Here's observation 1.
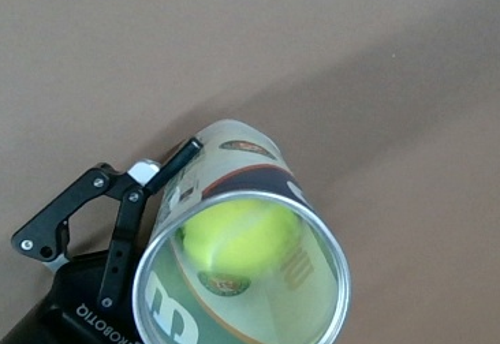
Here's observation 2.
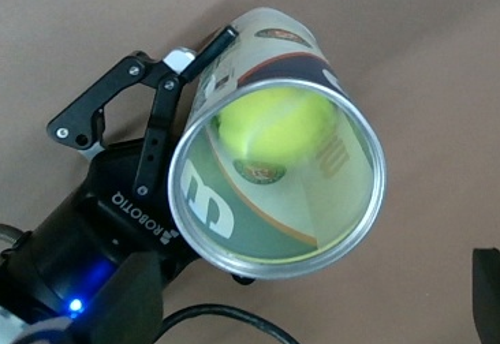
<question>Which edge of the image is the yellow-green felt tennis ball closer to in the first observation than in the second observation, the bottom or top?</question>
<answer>bottom</answer>
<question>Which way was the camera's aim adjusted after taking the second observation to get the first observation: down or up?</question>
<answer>up</answer>
